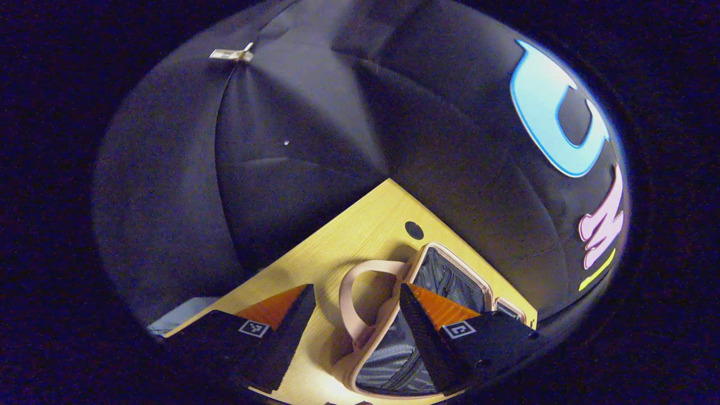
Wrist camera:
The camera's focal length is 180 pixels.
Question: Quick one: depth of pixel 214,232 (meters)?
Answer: Approximately 0.350 m.

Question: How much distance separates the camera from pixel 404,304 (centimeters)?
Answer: Approximately 12.3 cm.

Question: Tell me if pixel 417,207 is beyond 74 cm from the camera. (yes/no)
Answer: No.

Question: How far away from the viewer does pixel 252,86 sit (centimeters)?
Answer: Approximately 23.5 cm.

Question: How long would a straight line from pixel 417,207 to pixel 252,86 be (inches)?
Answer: Approximately 21.1 in.

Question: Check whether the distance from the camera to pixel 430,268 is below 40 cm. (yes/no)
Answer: Yes.

